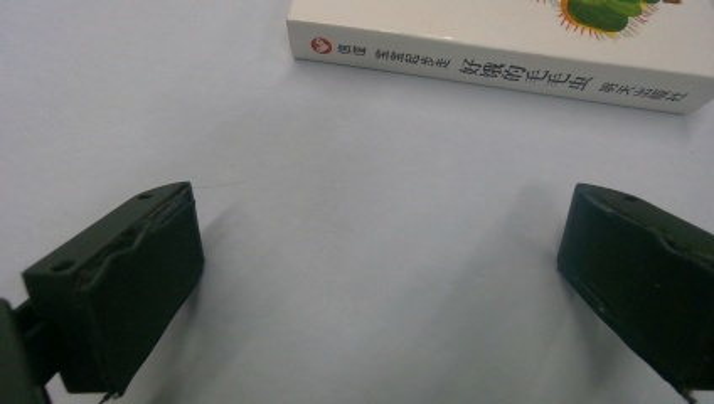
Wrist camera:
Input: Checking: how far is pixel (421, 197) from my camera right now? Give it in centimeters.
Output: 10.3
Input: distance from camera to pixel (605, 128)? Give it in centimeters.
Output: 11.3
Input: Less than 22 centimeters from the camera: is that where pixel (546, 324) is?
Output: yes
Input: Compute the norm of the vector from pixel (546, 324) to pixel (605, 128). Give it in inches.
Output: 2.6
